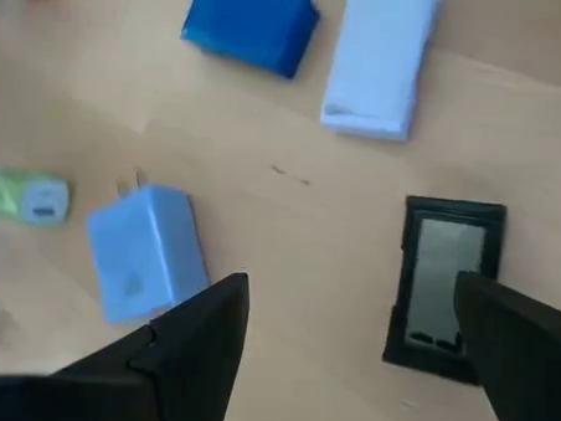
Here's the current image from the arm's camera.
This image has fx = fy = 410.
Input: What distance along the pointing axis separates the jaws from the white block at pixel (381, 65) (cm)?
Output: roughly 7.3 centimetres
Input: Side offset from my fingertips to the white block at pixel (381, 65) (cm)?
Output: right 1.4 centimetres
